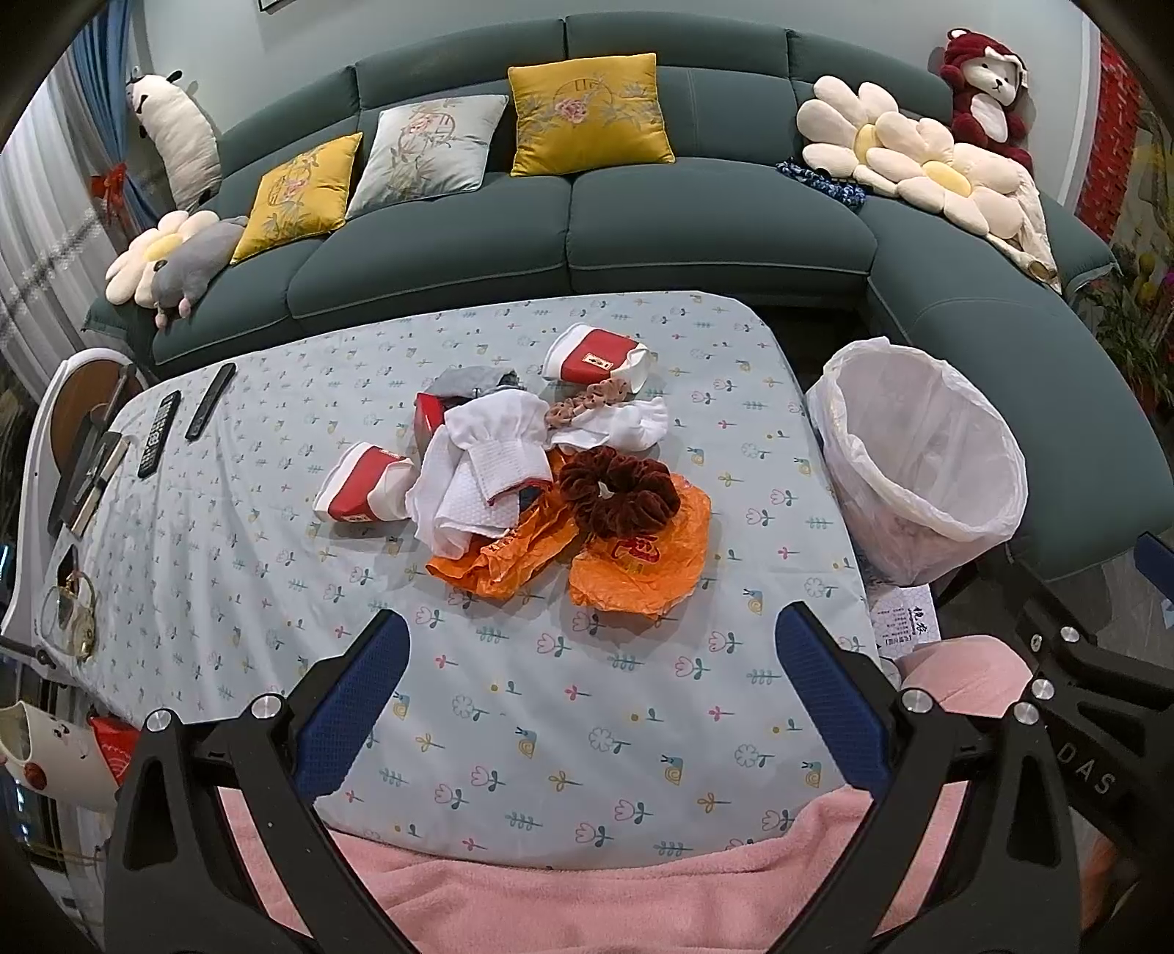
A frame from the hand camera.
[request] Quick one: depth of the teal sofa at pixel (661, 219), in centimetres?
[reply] approximately 80.5 centimetres
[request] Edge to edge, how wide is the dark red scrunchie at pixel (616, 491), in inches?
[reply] approximately 3.0 inches
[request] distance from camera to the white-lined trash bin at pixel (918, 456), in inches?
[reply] approximately 18.6 inches
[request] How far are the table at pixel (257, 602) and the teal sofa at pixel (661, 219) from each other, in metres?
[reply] approximately 0.919 metres
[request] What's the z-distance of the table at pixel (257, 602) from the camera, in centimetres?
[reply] approximately 32.7 centimetres
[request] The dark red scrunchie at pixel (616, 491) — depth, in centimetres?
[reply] approximately 34.1 centimetres
